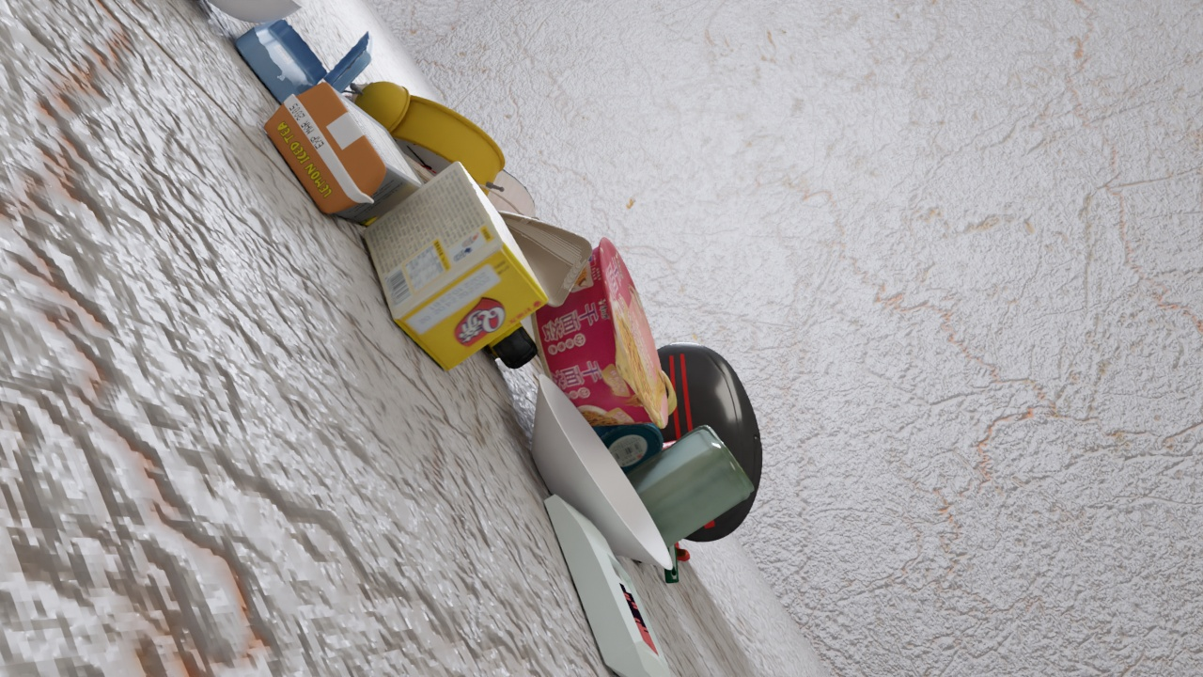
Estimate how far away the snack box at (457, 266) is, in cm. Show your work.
Edge pixels: (395, 206), (499, 342)
Real size across the view ≈ 11.2 cm
Apparent size = √((499 − 395)² + (342 − 206)²) = 171 px
Focal length ≈ 860 px
Distance from the camera = focal length × real size / apparent size = 860 × 11.2 / 171 = 56.3 cm
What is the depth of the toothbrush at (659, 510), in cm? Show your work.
Edge pixels: (662, 448), (672, 583)
Real size across the view ≈ 13.6 cm
Apparent size = √((672 − 662)² + (583 − 448)²) = 135 px
Distance from the camera = focal length × real size / apparent size = 860 × 13.6 / 135 = 86.6 cm
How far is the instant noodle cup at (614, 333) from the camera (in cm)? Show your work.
Edge pixels: (596, 246), (666, 427)
Real size across the view ≈ 17.5 cm
Apparent size = √((666 − 596)² + (427 − 246)²) = 194 px
Distance from the camera = focal length × real size / apparent size = 860 × 17.5 / 194 = 77.6 cm
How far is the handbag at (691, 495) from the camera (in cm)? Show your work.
Edge pixels: (648, 513), (733, 455)
Real size across the view ≈ 9.4 cm
Apparent size = √((733 − 648)² + (513 − 455)²) = 103 px
Distance from the camera = focal length × real size / apparent size = 860 × 9.4 / 103 = 78.5 cm
